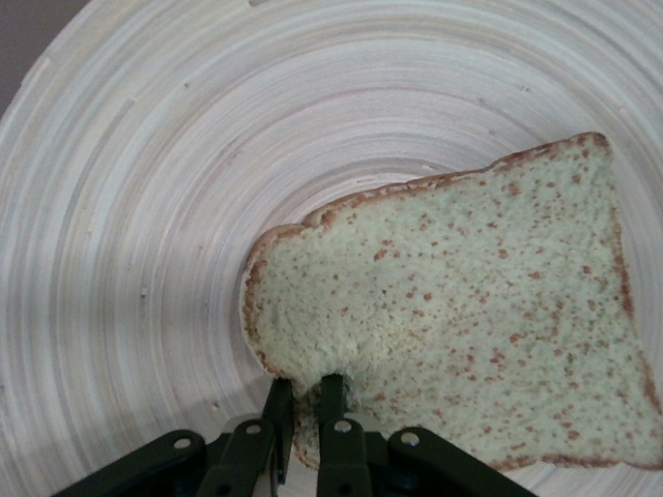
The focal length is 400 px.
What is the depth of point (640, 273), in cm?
15.6
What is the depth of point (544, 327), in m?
0.14
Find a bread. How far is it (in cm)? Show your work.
Location: (466, 312)
Opposite edges: (268, 371), (631, 299)
Apparent size = √((631 − 268)² + (371 − 299)²) = 370 px
Real size ≈ 13.4 cm
Distance = focal length × real size ÷ apparent size = 400 × 13.4 ÷ 370 = 14.5 cm
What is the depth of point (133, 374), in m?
0.15
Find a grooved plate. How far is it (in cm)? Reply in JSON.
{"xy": [136, 238], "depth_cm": 14.6}
